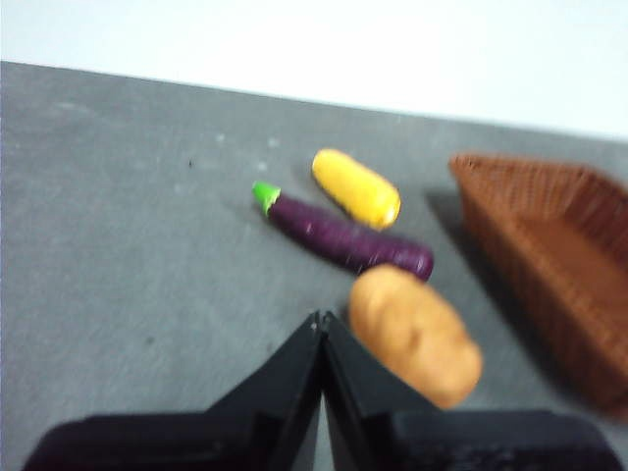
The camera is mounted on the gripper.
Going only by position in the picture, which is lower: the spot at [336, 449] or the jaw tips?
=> The spot at [336, 449].
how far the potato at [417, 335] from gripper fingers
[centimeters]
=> Roughly 12.4 centimeters.
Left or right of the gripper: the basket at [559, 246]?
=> Right.
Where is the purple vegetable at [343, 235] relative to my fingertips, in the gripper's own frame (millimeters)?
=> Right by 18 millimeters, down by 53 millimeters, forward by 222 millimeters.
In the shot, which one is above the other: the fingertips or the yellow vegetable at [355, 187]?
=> The yellow vegetable at [355, 187].
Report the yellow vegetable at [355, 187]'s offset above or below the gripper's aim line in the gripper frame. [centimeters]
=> Down by 3.6 centimeters.
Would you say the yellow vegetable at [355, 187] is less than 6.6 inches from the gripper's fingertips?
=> No.
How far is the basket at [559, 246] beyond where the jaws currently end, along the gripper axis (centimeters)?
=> Roughly 31.0 centimeters.
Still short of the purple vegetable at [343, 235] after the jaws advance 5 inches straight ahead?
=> Yes.
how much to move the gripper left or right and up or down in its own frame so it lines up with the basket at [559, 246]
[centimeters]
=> Right by 24.3 centimeters, down by 9.8 centimeters.
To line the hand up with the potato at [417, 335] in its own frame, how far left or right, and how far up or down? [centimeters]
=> Right by 5.2 centimeters, down by 6.4 centimeters.
